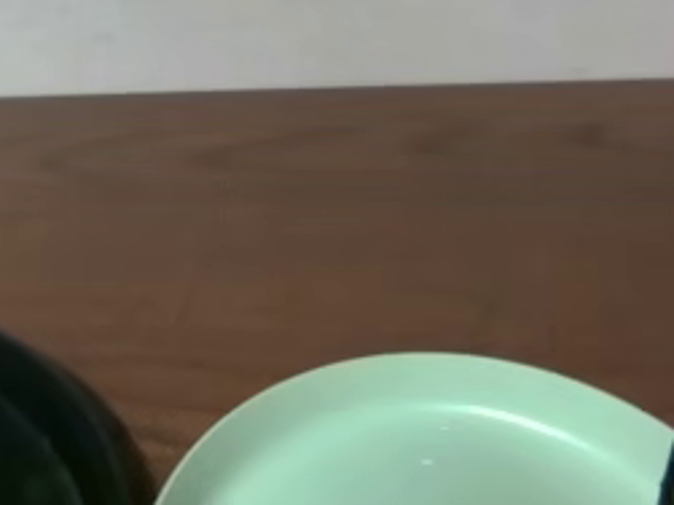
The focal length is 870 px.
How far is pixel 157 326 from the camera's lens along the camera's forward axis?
39.8cm

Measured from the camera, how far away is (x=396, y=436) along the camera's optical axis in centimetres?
32.1

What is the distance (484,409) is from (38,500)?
0.535 ft

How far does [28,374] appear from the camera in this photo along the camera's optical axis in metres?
0.35

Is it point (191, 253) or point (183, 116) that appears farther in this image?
point (183, 116)

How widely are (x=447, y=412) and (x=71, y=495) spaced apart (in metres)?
0.14

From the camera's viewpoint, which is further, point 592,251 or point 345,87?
point 345,87

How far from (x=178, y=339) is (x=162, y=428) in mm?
56

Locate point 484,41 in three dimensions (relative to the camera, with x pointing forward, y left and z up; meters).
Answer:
(0.593, -0.096, 0.141)

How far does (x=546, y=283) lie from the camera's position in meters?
0.42

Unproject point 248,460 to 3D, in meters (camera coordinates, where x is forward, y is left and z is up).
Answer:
(0.303, 0.031, -0.071)

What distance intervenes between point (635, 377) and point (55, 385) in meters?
0.23

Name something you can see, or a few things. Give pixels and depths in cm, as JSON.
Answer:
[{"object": "plate", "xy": [430, 503], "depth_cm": 30.3}]

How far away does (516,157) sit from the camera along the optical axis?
52.1cm

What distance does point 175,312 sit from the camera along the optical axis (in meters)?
0.41

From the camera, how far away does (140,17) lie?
59.0 cm

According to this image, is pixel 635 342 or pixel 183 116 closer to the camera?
pixel 635 342

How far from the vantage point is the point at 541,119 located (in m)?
0.56
